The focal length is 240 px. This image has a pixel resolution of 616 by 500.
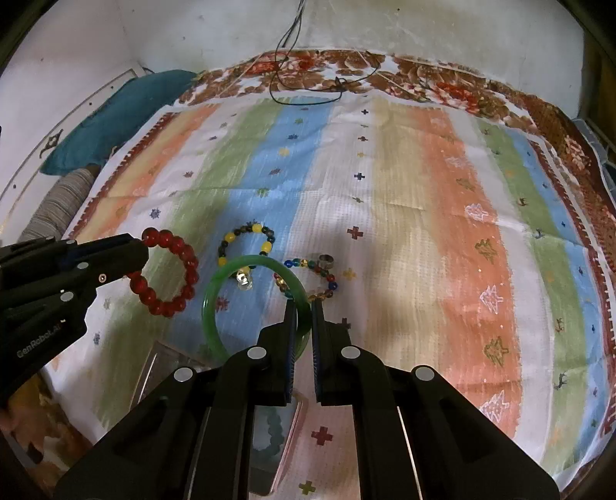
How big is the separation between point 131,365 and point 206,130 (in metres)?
0.524

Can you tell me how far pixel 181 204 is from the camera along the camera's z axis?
353 millimetres

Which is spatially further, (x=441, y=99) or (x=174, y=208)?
(x=441, y=99)

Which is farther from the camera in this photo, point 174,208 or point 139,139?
point 139,139

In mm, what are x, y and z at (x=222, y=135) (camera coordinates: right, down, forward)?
(-191, -259, 461)

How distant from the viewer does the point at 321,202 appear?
31.8 cm

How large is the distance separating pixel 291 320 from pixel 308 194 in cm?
25.7

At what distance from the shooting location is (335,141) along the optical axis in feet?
1.318

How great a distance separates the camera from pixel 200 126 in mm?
510

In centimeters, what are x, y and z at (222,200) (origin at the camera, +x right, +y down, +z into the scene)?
(-13.3, -8.0, 34.7)

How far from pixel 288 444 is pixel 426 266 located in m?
0.241

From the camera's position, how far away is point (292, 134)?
43.1 centimetres

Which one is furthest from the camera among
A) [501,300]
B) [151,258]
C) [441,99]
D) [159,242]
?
[441,99]

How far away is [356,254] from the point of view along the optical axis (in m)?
0.269

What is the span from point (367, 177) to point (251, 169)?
0.630 feet

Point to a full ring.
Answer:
(169, 272)

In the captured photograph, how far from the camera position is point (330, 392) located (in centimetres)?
6.5

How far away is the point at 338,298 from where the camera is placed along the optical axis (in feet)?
0.799
